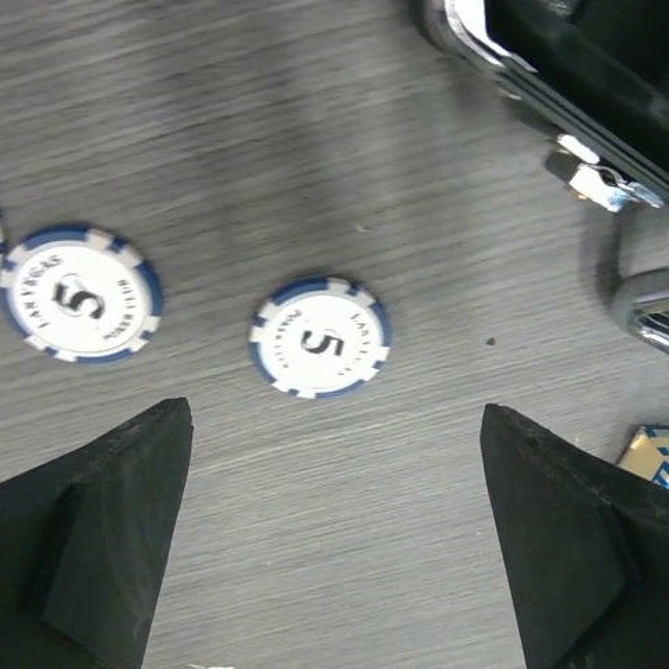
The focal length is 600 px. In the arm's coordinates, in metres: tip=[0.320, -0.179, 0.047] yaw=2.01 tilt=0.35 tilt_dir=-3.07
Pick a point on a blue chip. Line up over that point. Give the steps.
Blue chip: at (321, 333)
Going straight down, the gripper lands at: (320, 348)
Gap right in the image: about 0.000 m
Gap up in the image: about 0.005 m
Image right, in the arm's axes = (cos(yaw), sin(yaw)) = (cos(2.01), sin(2.01)) = (-0.425, 0.905)
Image up, in the arm's axes = (-sin(yaw), cos(yaw)) = (-0.905, -0.425)
Move = gap right * image right + gap up * image up = 0.000 * (-0.425, 0.905) + 0.005 * (-0.905, -0.425) = (-0.005, -0.002) m
Target = tip + move = (0.320, -0.179) + (-0.005, -0.002) = (0.315, -0.181) m
Length of the move = sqrt((-0.005)^2 + (-0.002)^2) = 0.005 m
Lined up before the move (within 0.02 m)? 0.005 < 0.02, so yes
